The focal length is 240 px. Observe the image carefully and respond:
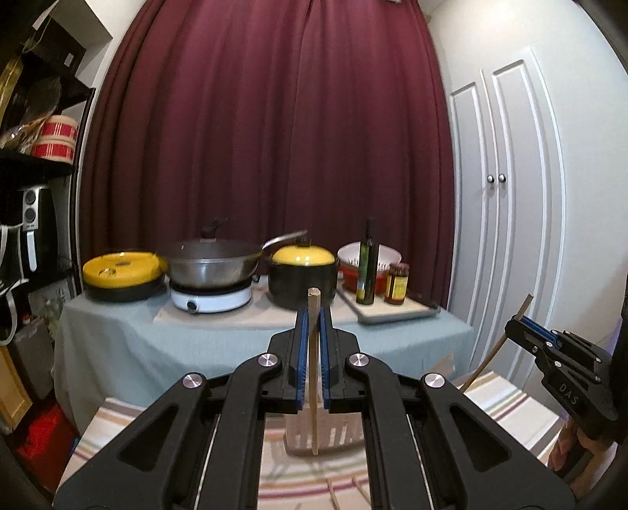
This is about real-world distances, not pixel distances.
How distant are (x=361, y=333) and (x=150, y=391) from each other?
24.10 inches

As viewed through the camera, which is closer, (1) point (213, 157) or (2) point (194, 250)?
(2) point (194, 250)

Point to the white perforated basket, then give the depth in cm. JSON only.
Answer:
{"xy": [334, 438], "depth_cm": 32.0}

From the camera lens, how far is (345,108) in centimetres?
98.5

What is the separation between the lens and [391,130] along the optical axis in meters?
1.012

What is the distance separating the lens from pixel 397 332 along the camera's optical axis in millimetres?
636

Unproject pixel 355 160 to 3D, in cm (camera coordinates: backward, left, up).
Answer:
(-105.9, -19.2, 43.6)

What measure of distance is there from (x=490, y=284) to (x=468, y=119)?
0.827 metres

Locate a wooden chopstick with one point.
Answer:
[313, 392]

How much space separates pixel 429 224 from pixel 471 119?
62.6 cm

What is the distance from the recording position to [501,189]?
0.794 meters

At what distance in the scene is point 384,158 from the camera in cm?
103.3

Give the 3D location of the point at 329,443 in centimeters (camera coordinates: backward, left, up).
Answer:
(-32.0, -2.5, -32.5)

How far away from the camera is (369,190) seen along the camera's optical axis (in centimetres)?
108.5

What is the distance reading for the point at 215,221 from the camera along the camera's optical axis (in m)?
0.747

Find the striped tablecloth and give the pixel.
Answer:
[506, 408]

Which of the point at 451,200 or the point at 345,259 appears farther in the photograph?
the point at 451,200

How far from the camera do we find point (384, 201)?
107.8 centimetres

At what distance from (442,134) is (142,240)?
4.850 ft
